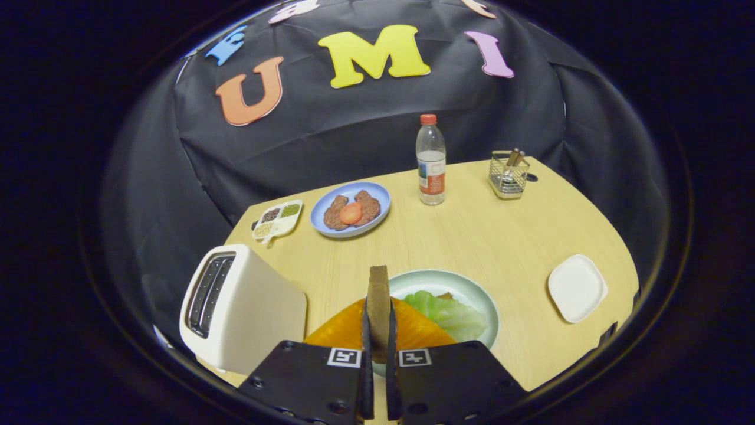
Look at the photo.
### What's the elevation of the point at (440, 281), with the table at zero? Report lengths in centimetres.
1.7 centimeters.

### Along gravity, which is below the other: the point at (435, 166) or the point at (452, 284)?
The point at (452, 284).

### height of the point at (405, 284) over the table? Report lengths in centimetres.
1.7 centimeters.

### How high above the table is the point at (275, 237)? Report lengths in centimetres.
0.0 centimeters.

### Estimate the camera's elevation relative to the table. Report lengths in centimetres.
29.2 centimeters.

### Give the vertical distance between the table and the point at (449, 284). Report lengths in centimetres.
1.5 centimeters.

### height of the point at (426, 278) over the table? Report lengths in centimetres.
1.9 centimeters.

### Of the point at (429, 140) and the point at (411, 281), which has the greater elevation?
The point at (429, 140).

